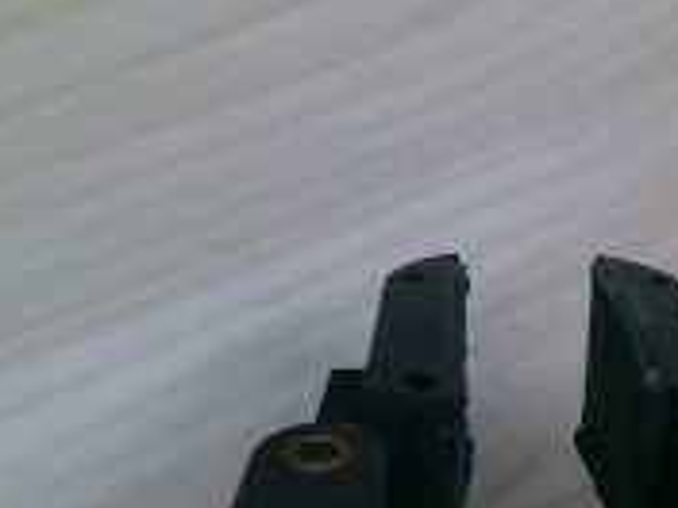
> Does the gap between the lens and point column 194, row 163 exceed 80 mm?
yes
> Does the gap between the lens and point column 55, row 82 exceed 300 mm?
no
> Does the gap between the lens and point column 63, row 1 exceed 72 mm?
yes
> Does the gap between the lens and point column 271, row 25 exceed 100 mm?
yes
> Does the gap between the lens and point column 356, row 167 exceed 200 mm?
no
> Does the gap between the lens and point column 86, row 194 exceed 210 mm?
no
